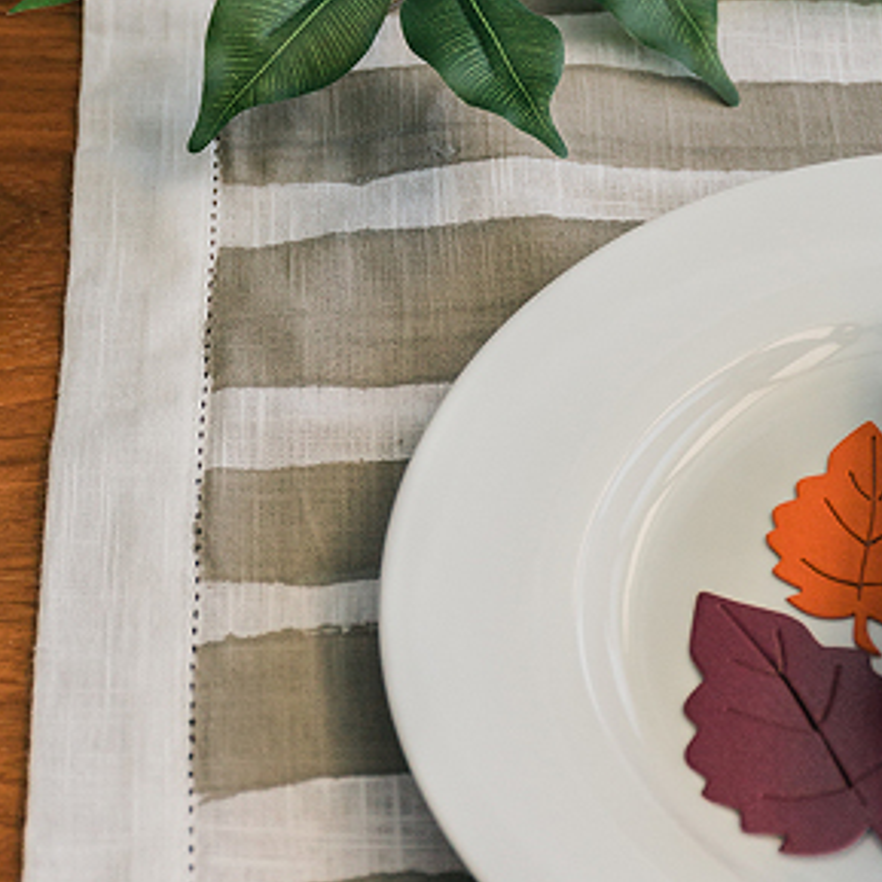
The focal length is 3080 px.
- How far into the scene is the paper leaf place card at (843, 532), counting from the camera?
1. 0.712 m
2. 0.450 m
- 1. 0.712 m
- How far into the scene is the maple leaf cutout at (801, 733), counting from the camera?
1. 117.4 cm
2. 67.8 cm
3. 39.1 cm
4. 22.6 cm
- 2. 67.8 cm
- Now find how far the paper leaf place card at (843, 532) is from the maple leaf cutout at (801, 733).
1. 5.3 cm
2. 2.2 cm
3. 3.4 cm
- 1. 5.3 cm
